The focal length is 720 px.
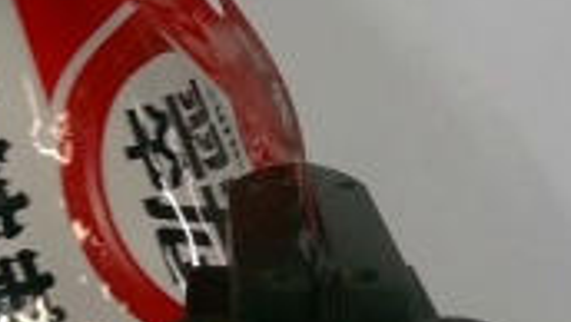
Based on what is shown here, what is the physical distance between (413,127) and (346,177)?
4.5 cm

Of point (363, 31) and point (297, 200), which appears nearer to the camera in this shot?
point (297, 200)

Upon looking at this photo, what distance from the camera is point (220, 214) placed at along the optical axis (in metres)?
0.153

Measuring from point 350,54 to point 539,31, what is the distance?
4.2 cm

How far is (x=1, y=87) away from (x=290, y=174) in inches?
3.16

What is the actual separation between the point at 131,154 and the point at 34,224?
26mm

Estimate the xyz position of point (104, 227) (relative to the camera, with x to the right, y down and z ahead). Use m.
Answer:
(-0.039, 0.014, 0.154)

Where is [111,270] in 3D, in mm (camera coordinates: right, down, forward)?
(-37, 23, 151)

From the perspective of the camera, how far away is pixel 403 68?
6.49 inches

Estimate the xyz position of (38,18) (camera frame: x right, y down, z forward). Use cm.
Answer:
(-5.9, -3.4, 16.9)

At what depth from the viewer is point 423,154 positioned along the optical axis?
0.159 m

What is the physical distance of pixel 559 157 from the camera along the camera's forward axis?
6.17 inches

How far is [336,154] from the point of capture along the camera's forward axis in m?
0.161

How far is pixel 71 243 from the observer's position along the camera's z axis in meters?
0.153

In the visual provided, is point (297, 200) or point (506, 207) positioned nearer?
point (297, 200)

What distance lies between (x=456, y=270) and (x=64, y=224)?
84mm

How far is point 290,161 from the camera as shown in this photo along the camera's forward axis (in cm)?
13.3

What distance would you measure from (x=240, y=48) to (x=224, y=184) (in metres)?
0.029

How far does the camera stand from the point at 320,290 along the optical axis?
8.2cm

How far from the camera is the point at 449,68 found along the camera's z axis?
164 millimetres
